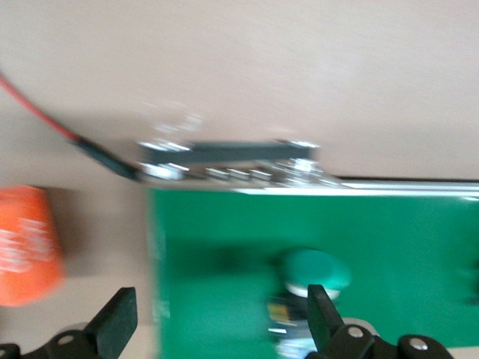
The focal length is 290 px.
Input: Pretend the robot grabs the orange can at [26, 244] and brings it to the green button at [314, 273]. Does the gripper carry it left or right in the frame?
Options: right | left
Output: right
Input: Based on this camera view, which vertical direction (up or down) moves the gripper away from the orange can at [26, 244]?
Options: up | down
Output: down
